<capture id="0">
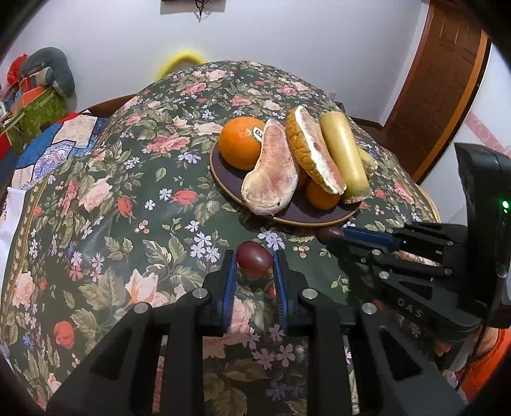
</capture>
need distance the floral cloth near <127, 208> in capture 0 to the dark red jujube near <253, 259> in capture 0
The dark red jujube near <253, 259> in capture 0 lies at a distance from the floral cloth near <127, 208> in capture 0 of about 13.1 cm.

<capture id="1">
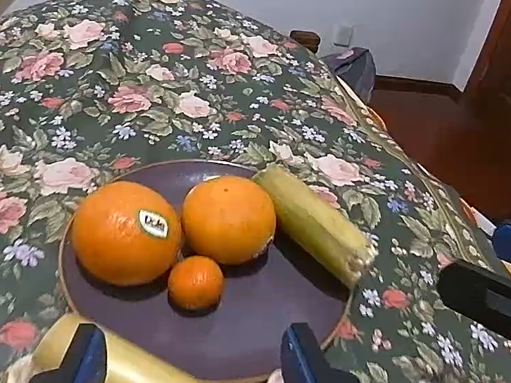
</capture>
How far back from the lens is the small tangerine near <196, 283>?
The small tangerine near <196, 283> lies at roughly 25.3 cm from the camera.

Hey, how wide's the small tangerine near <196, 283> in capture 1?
The breadth of the small tangerine near <196, 283> in capture 1 is about 3.4 cm.

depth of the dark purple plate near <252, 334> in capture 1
The dark purple plate near <252, 334> in capture 1 sits 25.7 cm from the camera.

